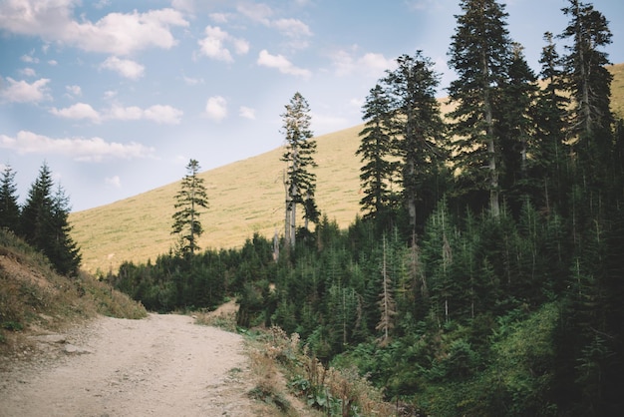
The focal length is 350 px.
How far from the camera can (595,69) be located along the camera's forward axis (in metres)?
26.5

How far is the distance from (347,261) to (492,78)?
1547 centimetres

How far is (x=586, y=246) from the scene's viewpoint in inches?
509

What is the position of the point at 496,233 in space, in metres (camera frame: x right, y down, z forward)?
(8.92, 1.23, 16.83)

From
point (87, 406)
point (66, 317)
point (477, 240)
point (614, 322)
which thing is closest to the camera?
point (87, 406)

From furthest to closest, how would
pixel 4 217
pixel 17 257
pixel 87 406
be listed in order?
pixel 4 217 > pixel 17 257 > pixel 87 406

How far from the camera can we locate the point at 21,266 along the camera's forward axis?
12938 mm

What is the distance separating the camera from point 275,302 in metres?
27.8

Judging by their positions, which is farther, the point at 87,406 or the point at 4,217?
the point at 4,217

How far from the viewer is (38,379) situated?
6609mm

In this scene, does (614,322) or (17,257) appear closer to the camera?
(614,322)

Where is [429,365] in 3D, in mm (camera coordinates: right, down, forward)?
(4754, 6372, 14156)

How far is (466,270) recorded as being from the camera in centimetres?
1589

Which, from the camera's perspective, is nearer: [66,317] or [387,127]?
[66,317]

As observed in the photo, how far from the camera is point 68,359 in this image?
8039 mm

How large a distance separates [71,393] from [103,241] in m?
79.4

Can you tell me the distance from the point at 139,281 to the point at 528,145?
41.3 metres

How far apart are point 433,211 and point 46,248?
2372 cm

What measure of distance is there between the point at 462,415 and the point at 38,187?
31.7m

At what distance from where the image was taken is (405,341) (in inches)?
632

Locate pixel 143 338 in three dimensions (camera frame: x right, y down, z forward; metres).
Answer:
(-5.48, 4.22, 11.31)

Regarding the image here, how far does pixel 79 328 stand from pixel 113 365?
3467 millimetres

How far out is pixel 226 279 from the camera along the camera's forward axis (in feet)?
114
